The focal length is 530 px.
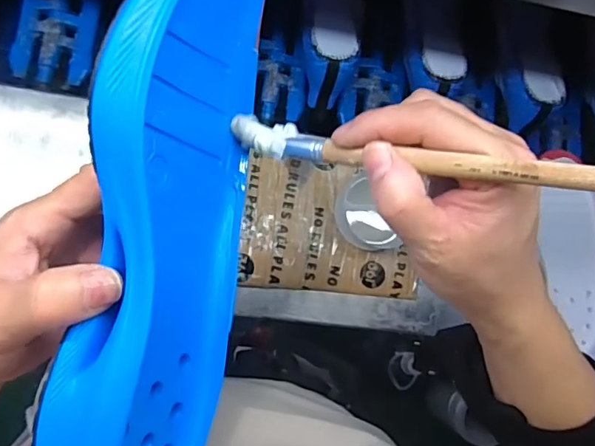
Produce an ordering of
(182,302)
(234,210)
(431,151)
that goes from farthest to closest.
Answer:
(234,210) → (182,302) → (431,151)

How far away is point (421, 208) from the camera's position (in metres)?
0.230

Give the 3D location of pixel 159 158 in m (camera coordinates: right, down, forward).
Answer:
(-0.063, -0.030, 0.240)

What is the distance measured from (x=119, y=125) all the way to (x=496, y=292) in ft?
0.606

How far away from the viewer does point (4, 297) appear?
22.5 cm

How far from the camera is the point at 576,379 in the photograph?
0.280 meters

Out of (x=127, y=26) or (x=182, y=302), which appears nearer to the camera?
(x=127, y=26)

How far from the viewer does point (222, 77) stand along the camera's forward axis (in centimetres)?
27.6

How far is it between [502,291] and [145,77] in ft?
0.611

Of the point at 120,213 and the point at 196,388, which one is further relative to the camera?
the point at 196,388

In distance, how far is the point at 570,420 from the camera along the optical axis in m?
0.278

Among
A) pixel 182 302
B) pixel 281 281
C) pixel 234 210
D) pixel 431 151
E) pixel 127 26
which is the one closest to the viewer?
pixel 127 26

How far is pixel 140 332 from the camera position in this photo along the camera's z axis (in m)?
0.218

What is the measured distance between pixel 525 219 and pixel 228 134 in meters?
0.159

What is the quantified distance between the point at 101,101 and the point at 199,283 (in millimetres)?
106

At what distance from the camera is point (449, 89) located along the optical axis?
0.654m

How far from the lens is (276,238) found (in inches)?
25.91

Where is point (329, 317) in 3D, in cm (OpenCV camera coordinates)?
(4.1, 11.9, 67.5)

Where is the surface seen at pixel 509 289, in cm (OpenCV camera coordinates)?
(10.2, 3.2, 25.0)

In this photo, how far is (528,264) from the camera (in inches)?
9.95

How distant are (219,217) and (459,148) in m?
0.132

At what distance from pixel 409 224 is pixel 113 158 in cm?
12.8

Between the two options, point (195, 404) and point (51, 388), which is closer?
point (51, 388)
